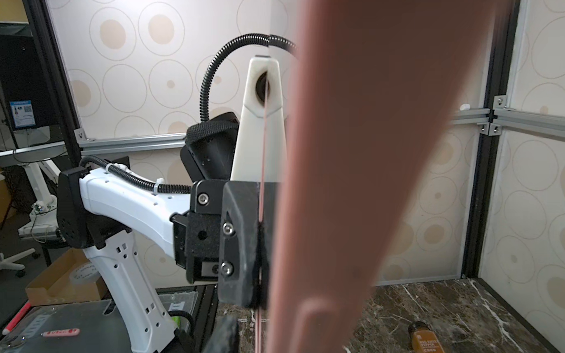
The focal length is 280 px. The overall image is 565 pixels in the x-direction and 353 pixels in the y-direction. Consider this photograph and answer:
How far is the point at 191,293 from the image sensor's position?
30.88 inches

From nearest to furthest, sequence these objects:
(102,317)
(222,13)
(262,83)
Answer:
(262,83) < (222,13) < (102,317)

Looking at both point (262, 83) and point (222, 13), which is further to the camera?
point (222, 13)

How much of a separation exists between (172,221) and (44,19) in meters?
0.607

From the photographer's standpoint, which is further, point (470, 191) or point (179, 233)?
point (470, 191)

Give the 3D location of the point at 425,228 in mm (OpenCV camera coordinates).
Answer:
(404, 137, 813)

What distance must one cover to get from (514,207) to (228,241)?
0.798 m

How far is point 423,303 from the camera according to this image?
2.362 feet

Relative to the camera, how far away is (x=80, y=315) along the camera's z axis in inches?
28.57

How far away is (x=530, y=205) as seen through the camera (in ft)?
2.145

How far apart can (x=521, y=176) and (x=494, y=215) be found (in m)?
0.127

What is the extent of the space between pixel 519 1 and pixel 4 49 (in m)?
1.221

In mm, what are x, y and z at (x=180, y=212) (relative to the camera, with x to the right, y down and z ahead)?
(-113, 38, 302)

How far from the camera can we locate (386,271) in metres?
0.845

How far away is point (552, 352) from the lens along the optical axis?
59.3 cm

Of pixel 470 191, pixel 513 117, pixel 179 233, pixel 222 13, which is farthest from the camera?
pixel 470 191

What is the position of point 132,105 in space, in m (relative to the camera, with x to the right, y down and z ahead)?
(-0.366, -0.162, 0.651)

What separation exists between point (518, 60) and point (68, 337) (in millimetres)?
1228

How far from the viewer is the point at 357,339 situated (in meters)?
0.634

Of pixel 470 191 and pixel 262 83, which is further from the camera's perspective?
pixel 470 191

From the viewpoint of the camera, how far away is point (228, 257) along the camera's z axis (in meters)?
0.152

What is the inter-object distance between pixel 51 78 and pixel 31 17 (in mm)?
120

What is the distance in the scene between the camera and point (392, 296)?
747 millimetres
